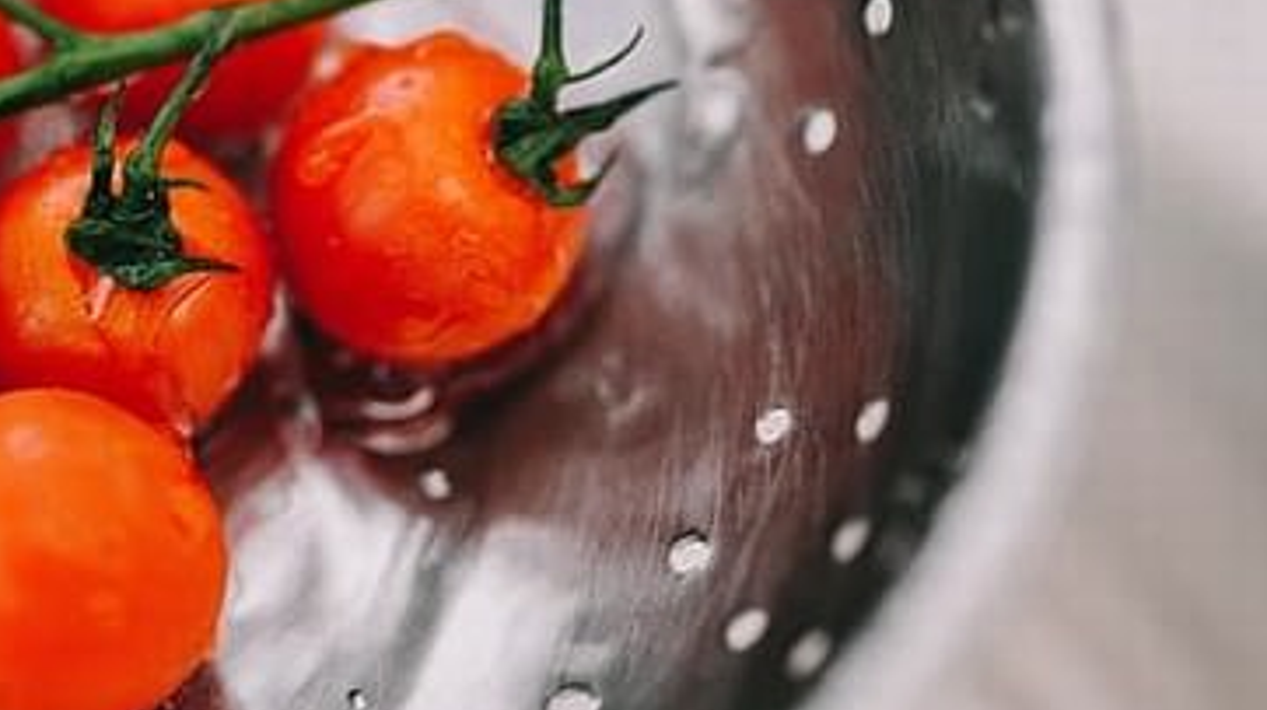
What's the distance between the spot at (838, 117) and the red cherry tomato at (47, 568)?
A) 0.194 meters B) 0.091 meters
B
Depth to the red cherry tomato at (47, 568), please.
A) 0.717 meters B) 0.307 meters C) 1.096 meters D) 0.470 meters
B
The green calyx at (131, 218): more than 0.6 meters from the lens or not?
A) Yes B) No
B
